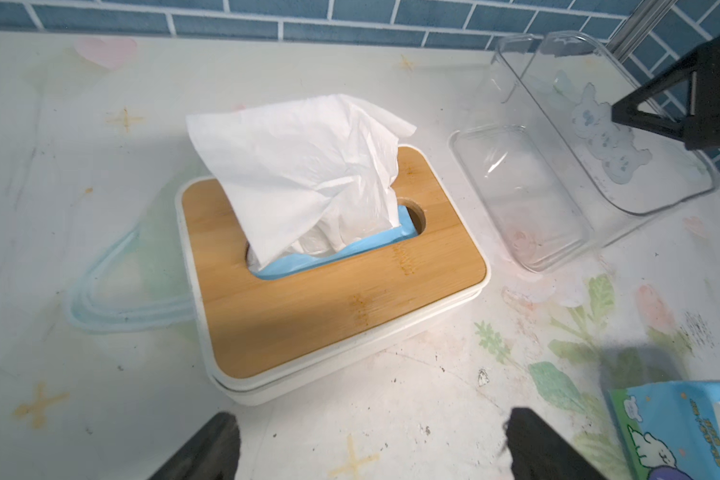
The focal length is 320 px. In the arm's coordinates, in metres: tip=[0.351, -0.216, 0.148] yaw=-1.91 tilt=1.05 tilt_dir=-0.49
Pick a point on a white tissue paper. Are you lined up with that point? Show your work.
White tissue paper: pixel (299, 159)
Where the gripper would land if lowered straight down: (319, 434)
Gap right in the image ≈ -0.032 m
Gap up in the image ≈ 0.088 m
Image right, in the arm's axes = (cos(yaw), sin(yaw)) = (cos(-1.91), sin(-1.91)) = (-0.333, -0.943)
Image up, in the arm's axes = (-sin(yaw), cos(yaw)) = (0.943, -0.333)
Move = gap right × image right + gap up × image up = -0.032 × (-0.333, -0.943) + 0.088 × (0.943, -0.333) = (0.094, 0.001) m
Target = tip + move = (0.351, -0.216) + (0.094, 0.001) = (0.445, -0.215) m
Length of the move = √(0.094² + 0.001²) = 0.094 m
Lined up (within 0.02 m)? 0.094 ≥ 0.02, so no
